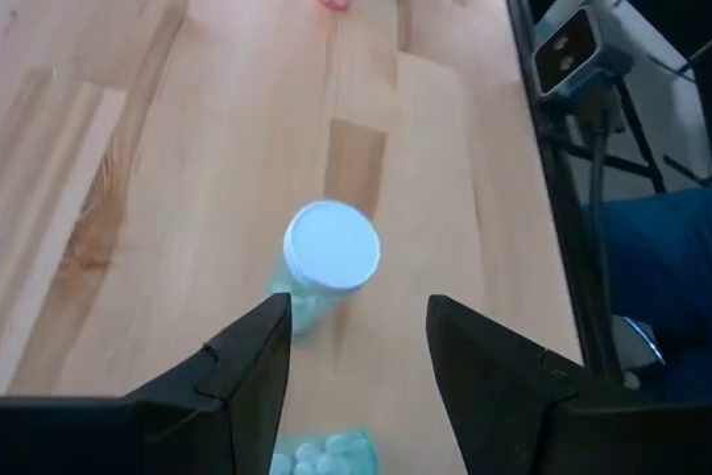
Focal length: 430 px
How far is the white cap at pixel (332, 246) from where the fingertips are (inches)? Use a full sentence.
From the fingertips, the distance to the white cap at pixel (332, 246) comes to 0.8 inches.
